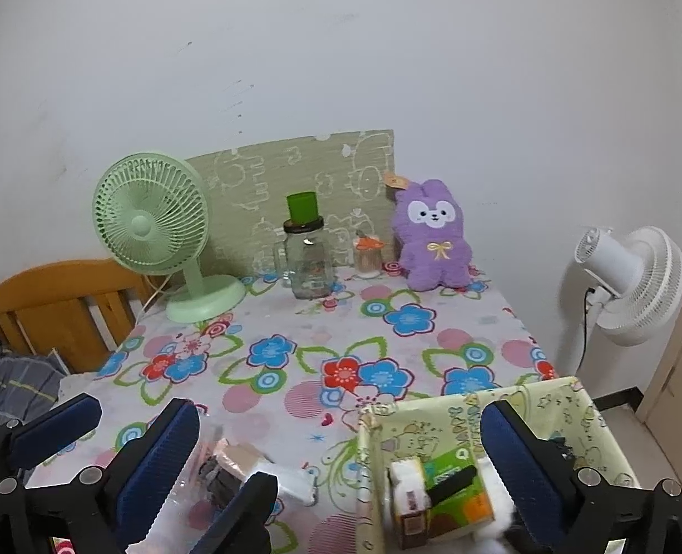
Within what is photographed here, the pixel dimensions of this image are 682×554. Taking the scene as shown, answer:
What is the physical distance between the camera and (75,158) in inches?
24.24

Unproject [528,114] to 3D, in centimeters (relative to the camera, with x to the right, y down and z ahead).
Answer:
(40.0, -35.7, 59.8)

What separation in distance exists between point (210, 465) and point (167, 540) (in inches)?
3.75

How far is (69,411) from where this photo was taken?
0.11m

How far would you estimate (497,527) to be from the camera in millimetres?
195

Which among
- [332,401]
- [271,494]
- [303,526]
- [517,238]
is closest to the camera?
[271,494]

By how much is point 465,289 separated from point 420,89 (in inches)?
15.69

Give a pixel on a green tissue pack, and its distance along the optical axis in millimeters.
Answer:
(463, 459), 235 millimeters

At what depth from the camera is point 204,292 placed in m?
0.65

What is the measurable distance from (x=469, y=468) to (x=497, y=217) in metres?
0.60

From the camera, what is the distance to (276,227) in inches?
28.17

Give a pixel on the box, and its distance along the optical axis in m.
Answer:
(598, 420), 0.193 m

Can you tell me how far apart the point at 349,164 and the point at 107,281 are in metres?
0.65

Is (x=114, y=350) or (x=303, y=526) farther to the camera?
(x=114, y=350)

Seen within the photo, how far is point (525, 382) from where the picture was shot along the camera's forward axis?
0.37m

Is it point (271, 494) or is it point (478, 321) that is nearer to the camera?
point (271, 494)

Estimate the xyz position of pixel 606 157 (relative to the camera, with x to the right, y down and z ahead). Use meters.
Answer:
(0.647, -0.310, 0.618)

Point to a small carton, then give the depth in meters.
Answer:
(411, 503), 0.183 meters

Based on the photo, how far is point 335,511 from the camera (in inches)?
10.03

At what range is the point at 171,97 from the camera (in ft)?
1.91
